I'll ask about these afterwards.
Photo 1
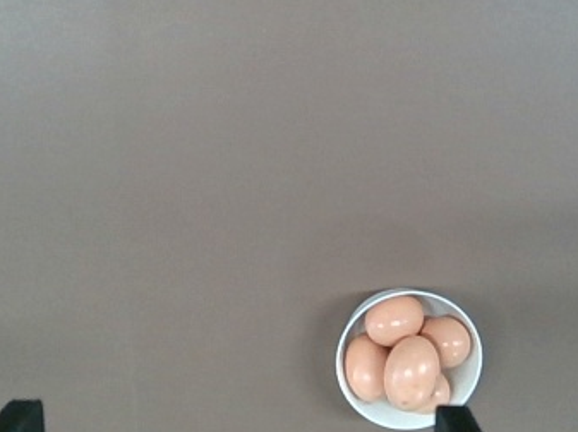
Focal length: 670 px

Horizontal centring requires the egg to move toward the left.
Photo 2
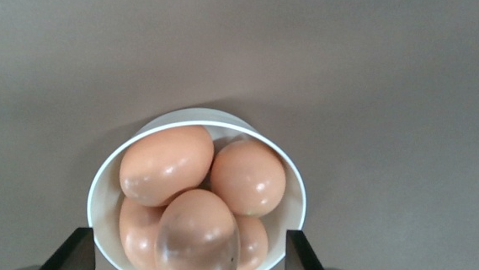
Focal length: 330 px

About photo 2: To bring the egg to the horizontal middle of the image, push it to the right.
